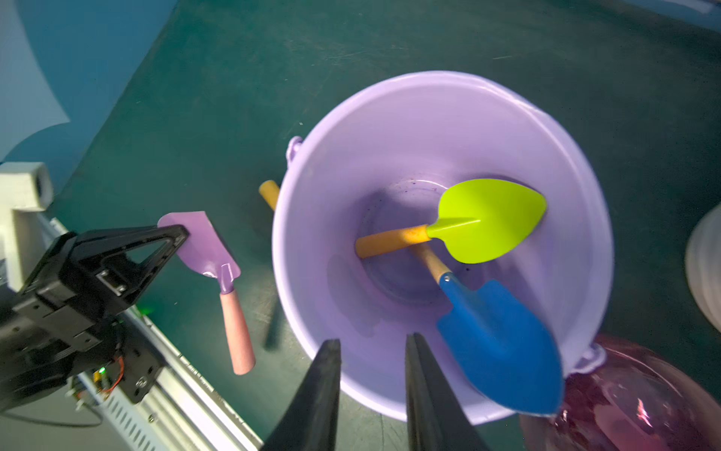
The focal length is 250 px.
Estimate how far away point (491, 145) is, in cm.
20.8
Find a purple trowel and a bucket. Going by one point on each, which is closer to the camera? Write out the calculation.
Purple trowel: at (204, 254), depth ~ 27.2 cm
Bucket: at (429, 130), depth ~ 22.8 cm
Compare the depths: 22.8 < 27.2
Answer: bucket
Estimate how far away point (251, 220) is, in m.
0.386
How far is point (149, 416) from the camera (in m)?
0.374
